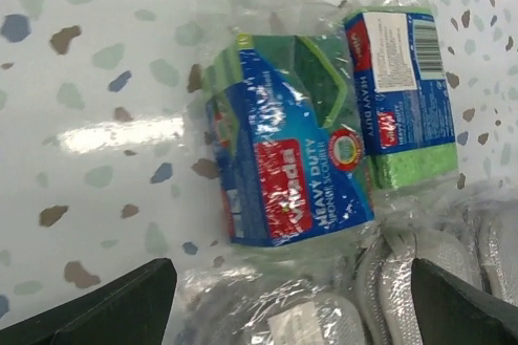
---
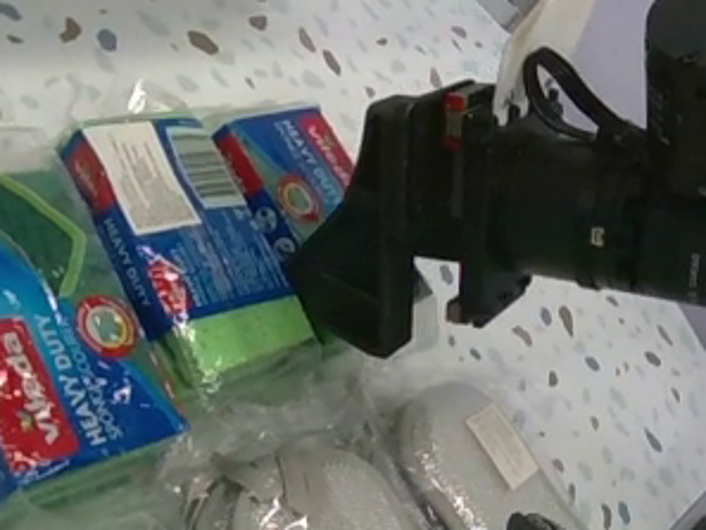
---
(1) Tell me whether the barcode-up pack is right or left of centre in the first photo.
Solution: Right
